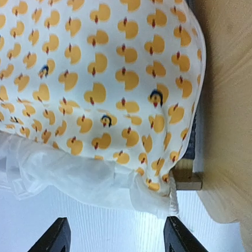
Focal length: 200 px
planar end effector move to the headboard at (250, 102) ... 73 millimeters to the right, 59 millimeters up
range to the headboard at (250, 102) ... 92 millimeters
